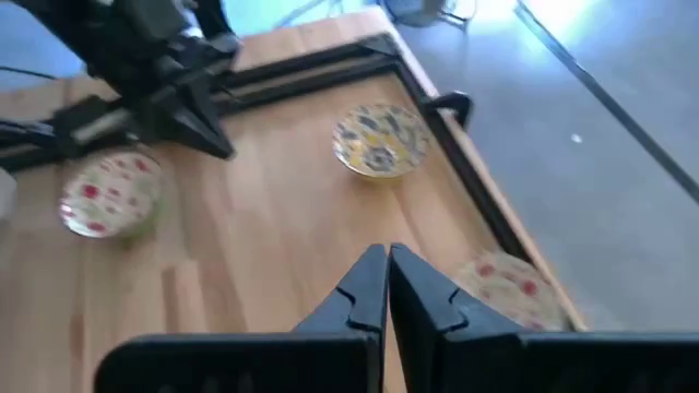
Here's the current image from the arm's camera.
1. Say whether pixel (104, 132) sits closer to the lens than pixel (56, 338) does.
yes
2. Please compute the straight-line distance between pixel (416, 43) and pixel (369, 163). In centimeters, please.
165.1 cm
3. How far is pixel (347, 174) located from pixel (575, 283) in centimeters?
116.3 cm
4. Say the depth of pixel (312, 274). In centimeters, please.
42.8 cm
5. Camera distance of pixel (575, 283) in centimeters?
126.8 cm
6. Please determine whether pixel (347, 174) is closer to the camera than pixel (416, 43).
yes
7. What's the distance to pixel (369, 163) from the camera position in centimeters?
50.2 cm
